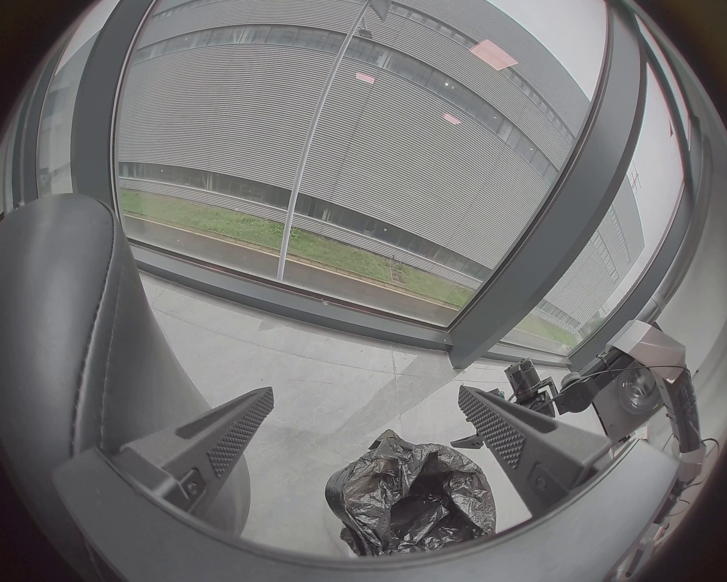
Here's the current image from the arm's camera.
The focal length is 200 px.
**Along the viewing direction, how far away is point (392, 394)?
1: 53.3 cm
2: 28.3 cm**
1

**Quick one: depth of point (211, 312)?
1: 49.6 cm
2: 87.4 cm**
1

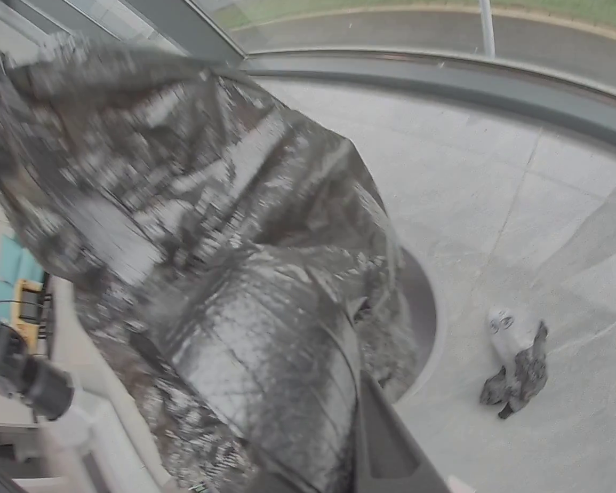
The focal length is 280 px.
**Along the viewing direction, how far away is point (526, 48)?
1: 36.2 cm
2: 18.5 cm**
1

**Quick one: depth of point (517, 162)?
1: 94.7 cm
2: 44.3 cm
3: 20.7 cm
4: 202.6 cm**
2

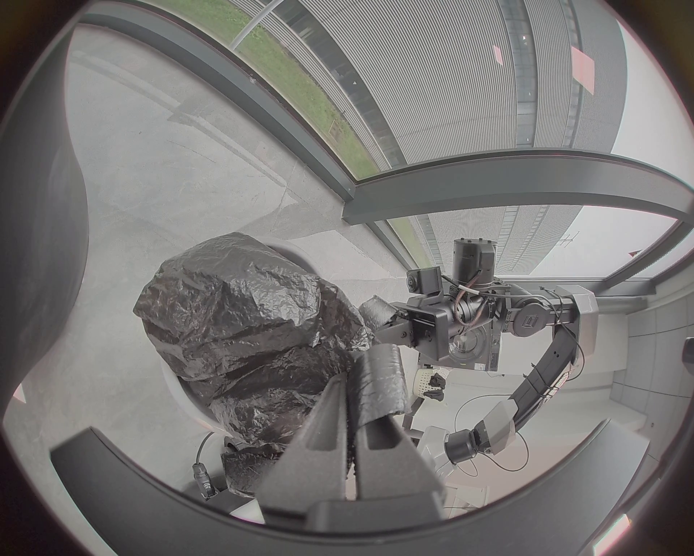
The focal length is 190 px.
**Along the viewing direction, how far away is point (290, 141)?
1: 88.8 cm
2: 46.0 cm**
2

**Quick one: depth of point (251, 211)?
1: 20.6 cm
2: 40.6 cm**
2

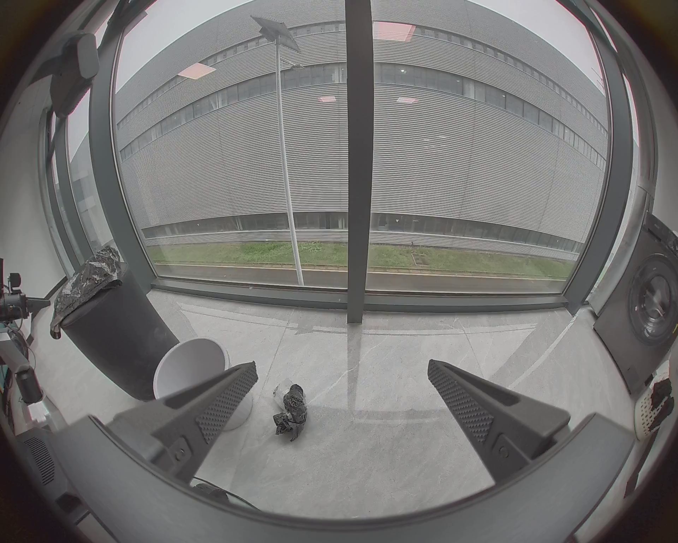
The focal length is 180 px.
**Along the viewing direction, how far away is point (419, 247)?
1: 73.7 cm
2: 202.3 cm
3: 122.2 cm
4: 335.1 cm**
1

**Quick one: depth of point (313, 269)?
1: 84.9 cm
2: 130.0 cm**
1

